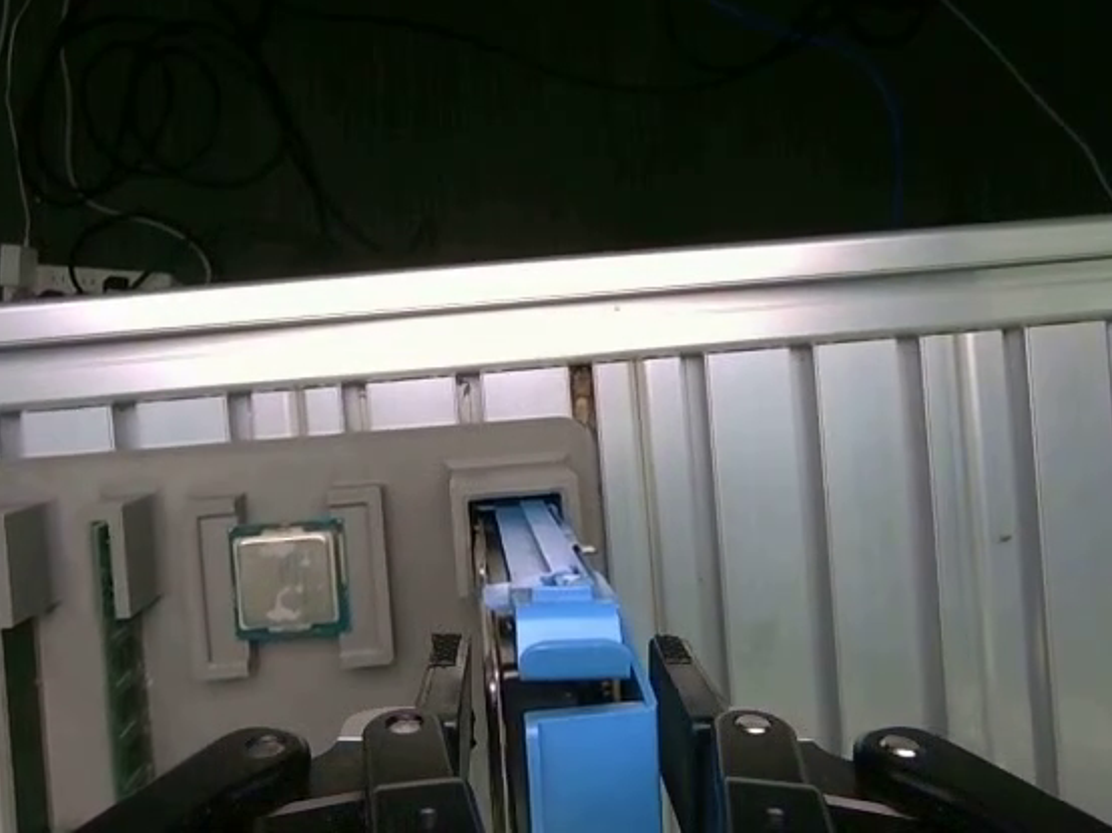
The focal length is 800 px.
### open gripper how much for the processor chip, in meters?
Somewhere near 0.034 meters.

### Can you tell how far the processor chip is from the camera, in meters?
The camera is 0.255 meters from the processor chip.

